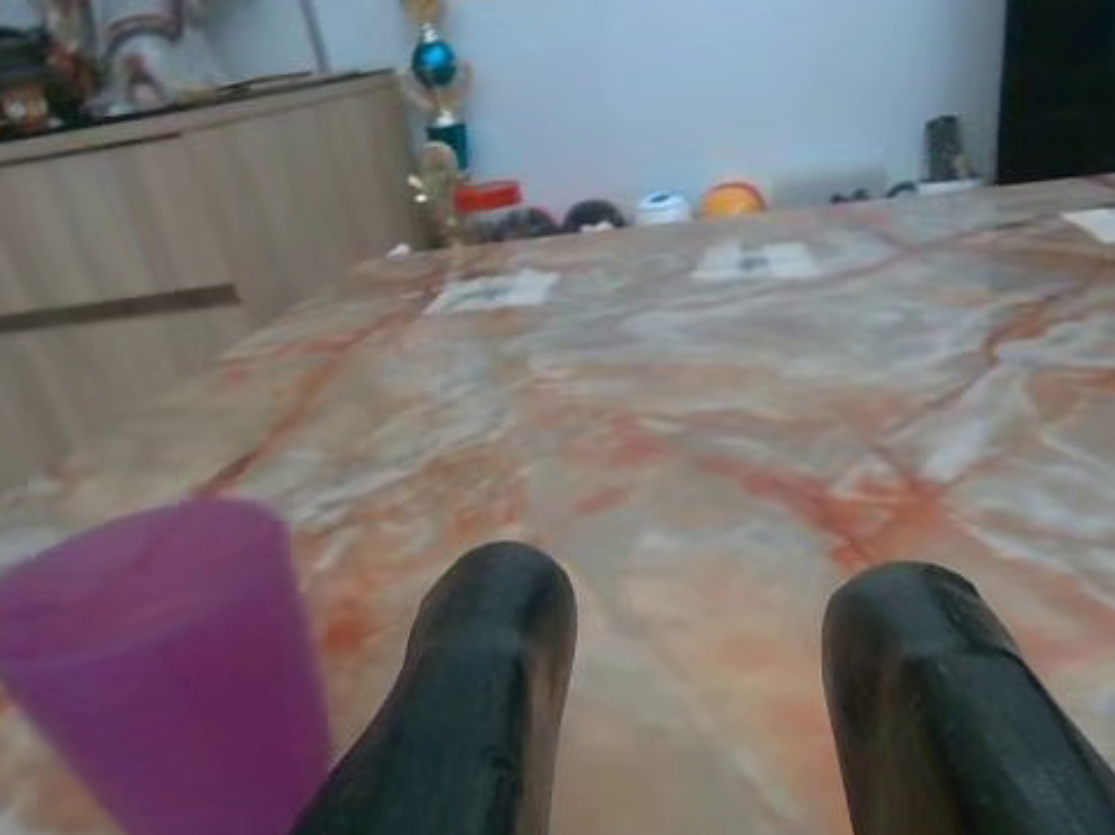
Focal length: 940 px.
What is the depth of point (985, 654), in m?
0.080
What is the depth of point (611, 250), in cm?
84.7
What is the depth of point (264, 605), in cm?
22.5
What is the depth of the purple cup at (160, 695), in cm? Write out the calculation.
Actual span ≈ 6.6 cm
Opposite edges: (75, 768), (296, 580)
Span in the image = √((296 - 75)² + (768 - 580)²) = 290 px
Distance from the camera = focal length · actual span / span in the image = 940 · 6.6 / 290 = 21.4 cm
